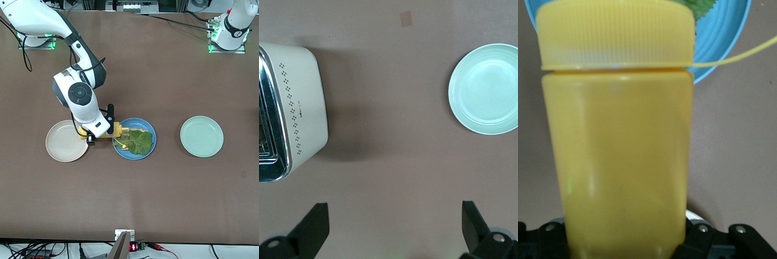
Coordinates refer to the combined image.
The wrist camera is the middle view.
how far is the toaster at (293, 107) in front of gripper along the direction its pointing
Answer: 246 millimetres
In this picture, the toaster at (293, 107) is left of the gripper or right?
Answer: left
